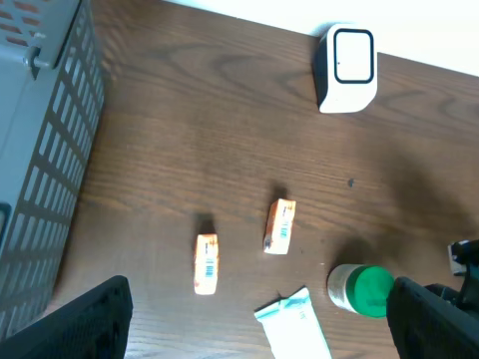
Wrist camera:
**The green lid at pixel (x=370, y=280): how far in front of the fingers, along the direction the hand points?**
approx. 255 millimetres

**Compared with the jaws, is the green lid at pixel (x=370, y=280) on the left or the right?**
right

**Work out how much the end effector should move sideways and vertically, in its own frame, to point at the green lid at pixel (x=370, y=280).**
151 millimetres to the right, 237 millimetres down

